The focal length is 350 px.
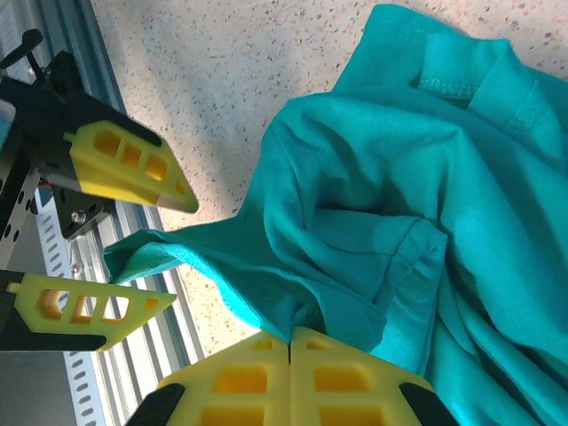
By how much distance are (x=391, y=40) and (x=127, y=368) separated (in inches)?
12.29

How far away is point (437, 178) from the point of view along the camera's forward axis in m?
0.146

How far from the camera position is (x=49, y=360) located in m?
0.343

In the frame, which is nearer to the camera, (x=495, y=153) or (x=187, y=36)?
(x=495, y=153)

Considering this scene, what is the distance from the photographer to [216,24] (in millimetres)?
280

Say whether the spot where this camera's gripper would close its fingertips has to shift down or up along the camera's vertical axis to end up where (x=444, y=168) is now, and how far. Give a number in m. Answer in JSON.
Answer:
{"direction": "up", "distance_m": 0.055}

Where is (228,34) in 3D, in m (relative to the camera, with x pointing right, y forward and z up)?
(-0.045, 0.274, 0.145)

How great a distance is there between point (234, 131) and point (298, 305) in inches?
7.42

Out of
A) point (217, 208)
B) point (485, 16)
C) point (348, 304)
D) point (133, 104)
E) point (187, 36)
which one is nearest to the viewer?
point (348, 304)

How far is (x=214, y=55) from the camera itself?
278 mm

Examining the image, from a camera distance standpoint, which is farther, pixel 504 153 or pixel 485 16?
pixel 485 16

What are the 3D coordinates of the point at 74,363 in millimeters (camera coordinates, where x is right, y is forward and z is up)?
(-197, 321, -137)

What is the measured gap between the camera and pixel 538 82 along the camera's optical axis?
0.159m

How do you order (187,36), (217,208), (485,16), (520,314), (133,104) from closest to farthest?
1. (520,314)
2. (485,16)
3. (217,208)
4. (187,36)
5. (133,104)

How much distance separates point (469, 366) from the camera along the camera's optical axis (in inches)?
6.04

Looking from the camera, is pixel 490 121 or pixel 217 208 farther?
pixel 217 208

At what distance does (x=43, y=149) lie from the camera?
13.8cm

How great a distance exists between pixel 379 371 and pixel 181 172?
0.132m

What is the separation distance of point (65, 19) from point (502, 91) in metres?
0.447

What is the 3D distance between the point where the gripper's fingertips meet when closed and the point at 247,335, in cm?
15.5

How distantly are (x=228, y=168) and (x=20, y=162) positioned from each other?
135 mm

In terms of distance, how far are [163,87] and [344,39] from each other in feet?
0.537

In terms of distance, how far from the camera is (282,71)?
24.7 centimetres

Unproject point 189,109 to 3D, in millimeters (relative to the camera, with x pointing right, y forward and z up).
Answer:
(-79, 285, 88)

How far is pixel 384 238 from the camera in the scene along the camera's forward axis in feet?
0.476

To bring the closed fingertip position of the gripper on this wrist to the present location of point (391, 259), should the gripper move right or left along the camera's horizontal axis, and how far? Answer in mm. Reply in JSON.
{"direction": "right", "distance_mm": 42}

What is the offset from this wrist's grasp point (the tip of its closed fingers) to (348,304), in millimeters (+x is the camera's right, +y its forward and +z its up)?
(19, 18, 7)
